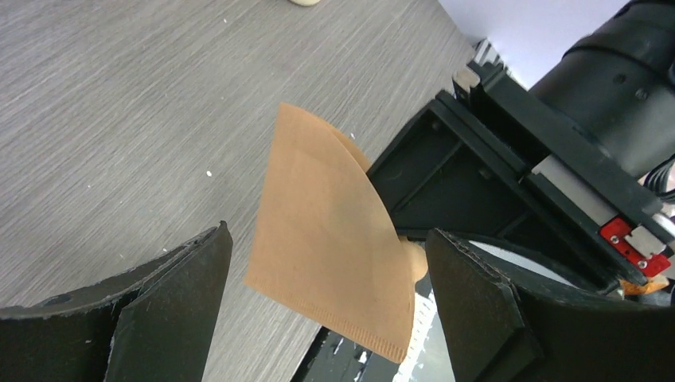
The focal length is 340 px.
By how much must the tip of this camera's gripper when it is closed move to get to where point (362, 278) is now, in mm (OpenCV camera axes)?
(16, 25, 23)

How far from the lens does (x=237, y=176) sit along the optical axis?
1.137ft

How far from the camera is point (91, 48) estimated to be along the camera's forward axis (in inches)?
11.71

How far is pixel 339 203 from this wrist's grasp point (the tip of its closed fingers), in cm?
3.2

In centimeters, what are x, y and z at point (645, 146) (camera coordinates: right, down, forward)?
(10.9, -1.6, 12.1)

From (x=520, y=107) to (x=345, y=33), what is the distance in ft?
1.292

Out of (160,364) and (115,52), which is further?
(115,52)

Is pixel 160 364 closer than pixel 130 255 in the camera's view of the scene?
Yes

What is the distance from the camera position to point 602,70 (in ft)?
0.411

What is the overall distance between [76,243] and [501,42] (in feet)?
2.387

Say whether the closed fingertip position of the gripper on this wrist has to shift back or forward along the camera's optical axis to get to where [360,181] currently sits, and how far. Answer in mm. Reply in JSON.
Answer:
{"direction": "forward", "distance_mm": 24}

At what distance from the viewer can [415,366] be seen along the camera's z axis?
0.419 m

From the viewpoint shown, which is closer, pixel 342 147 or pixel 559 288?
pixel 559 288

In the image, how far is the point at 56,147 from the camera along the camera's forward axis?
0.889ft

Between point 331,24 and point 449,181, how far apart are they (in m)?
0.377

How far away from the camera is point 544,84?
13.9 centimetres

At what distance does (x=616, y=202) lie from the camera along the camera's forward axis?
111 mm

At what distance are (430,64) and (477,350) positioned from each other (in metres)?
0.534

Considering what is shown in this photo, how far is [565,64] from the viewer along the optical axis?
0.139 m

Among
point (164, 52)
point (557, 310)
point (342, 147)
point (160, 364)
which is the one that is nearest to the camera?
point (557, 310)

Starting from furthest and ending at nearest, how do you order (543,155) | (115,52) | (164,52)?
1. (164,52)
2. (115,52)
3. (543,155)

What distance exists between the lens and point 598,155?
4.47 inches

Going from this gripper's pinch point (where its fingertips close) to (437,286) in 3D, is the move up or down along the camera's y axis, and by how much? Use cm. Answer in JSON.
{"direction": "down", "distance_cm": 1.9}

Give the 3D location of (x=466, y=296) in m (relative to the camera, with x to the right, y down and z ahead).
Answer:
(0.040, 0.032, 0.106)

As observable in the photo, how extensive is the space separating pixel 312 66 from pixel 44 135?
27.7 cm

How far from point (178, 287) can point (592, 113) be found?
0.494 ft

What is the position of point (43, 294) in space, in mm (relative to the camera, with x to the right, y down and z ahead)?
(-216, 75, 250)
